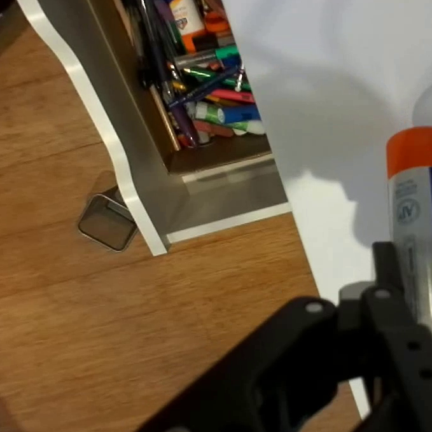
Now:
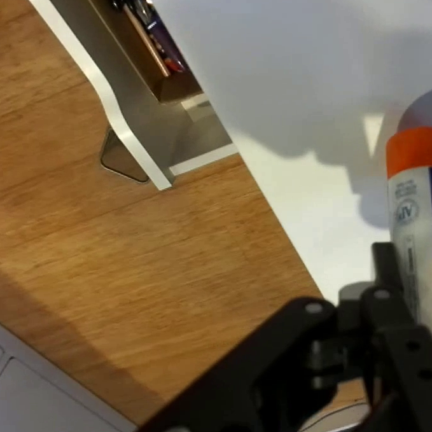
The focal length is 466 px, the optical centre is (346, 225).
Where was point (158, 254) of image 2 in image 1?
[116, 327]
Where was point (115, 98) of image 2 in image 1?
[128, 164]
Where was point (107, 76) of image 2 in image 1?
[124, 144]
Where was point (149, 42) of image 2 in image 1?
[166, 119]
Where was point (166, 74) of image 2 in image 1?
[177, 149]
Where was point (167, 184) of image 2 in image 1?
[162, 250]
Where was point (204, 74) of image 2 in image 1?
[280, 147]
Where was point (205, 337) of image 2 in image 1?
hidden
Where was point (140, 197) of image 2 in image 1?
[109, 266]
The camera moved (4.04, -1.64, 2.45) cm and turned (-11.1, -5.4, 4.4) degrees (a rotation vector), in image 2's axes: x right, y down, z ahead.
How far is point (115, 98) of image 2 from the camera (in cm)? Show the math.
In image 1: (128, 164)
Lens distortion: small
With the camera's turn undone = (128, 164) rotated by (11.1, 5.4, -4.4) degrees = (164, 89)
Parallax in x = 164 - 115 = 49 px
Pixels from centre = 164 - 346 = -182 px
Depth = (focal length * move right - pixels from centre * move ahead) / parallax = (466 * 4.04 - (-182) * 2.45) / 49 = (1882.64 - (-445.9)) / 49 = 2328.54 / 49 = 47.5 cm
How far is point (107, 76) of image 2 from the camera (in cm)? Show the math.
In image 1: (124, 144)
Lens distortion: small
With the camera's turn undone = (124, 144) rotated by (11.1, 5.4, -4.4) degrees = (157, 68)
Parallax in x = 157 - 107 = 50 px
Pixels from centre = 157 - 346 = -189 px
Depth = (focal length * move right - pixels from centre * move ahead) / parallax = (466 * 4.04 - (-189) * 2.45) / 50 = (1882.64 - (-463.05)) / 50 = 2345.69 / 50 = 46.9 cm
